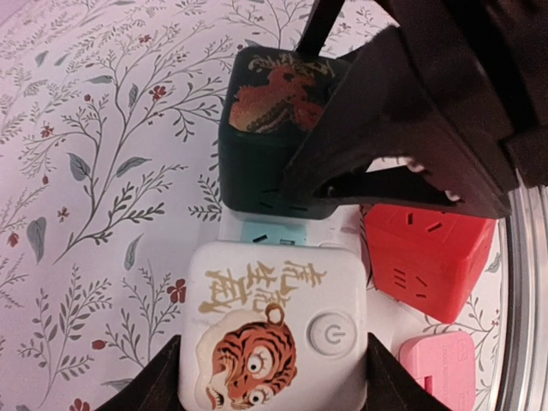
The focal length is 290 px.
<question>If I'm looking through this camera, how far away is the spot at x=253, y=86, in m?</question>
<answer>The camera is 0.100 m from the spot at x=253, y=86.</answer>
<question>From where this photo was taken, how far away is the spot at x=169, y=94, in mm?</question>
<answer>223 mm, roughly.</answer>
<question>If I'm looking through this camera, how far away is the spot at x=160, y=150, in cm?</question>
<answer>I'd estimate 19.9 cm.</answer>
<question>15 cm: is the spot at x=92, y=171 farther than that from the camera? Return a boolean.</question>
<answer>true</answer>
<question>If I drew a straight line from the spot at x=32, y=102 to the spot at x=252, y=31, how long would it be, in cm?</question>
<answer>Around 23.8 cm.</answer>
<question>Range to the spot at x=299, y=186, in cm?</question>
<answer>Somewhere near 9.7 cm.</answer>
